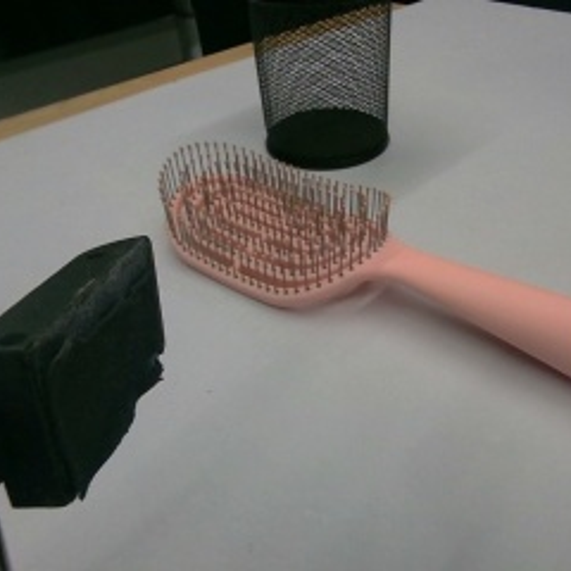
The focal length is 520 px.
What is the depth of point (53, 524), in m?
0.160
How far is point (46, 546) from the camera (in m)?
0.155
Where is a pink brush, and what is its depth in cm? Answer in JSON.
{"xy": [277, 229], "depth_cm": 25.4}
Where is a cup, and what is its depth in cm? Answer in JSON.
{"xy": [322, 39], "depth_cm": 28.8}
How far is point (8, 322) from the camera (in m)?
0.069
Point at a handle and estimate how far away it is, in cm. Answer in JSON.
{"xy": [522, 312], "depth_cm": 19.1}
